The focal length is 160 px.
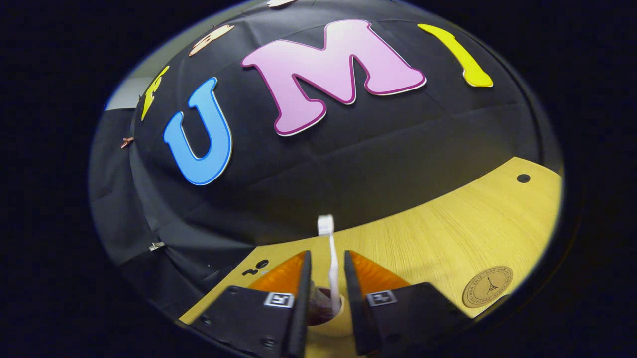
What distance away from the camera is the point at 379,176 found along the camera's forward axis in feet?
1.192

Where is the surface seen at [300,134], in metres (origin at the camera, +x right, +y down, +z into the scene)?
(-0.041, -0.122, 0.329)

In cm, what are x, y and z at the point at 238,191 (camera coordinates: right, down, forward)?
(-23.8, 2.4, 42.8)

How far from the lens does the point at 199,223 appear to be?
0.533m

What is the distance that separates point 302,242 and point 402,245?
33.6 centimetres

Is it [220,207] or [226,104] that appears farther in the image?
[220,207]

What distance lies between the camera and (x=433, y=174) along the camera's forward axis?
33.6 centimetres

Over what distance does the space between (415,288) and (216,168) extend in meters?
0.488

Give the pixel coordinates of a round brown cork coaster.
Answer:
(487, 286)

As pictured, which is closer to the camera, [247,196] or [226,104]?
[226,104]

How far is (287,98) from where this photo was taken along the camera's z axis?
0.291 meters

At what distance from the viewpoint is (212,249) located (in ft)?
1.771

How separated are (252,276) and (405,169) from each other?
55.6 centimetres

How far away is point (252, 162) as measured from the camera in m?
0.377

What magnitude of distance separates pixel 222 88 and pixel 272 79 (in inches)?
5.92

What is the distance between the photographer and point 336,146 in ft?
1.108

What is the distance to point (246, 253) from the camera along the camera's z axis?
1.890 ft

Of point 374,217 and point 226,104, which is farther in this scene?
point 374,217
